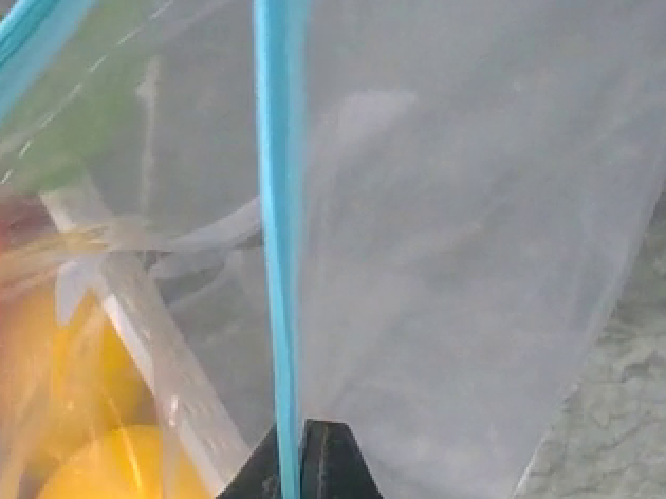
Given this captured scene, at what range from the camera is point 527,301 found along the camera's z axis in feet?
1.175

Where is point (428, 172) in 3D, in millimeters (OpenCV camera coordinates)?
(38, -30, 368)

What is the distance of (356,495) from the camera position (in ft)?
0.344

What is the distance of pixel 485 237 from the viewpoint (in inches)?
14.29

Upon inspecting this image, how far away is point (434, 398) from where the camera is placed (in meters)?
0.355

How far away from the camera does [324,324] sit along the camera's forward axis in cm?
35.9

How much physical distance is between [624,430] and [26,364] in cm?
22.6

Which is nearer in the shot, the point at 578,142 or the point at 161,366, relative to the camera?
the point at 161,366

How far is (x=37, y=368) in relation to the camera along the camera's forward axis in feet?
1.092

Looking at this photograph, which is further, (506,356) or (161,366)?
(506,356)

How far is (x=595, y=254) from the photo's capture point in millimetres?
358

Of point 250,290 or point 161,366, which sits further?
point 250,290

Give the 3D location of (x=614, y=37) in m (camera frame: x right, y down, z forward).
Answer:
(0.112, -0.084, 0.370)

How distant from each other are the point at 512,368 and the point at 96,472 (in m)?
0.161

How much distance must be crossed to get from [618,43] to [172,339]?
210 mm

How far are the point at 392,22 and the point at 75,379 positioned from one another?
0.189 m

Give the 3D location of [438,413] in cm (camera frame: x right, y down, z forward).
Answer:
(4.1, 6.4, 35.5)

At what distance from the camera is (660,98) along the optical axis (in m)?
0.363

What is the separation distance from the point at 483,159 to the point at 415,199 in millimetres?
31

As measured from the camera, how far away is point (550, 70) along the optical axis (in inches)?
14.63

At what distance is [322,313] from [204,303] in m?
0.048
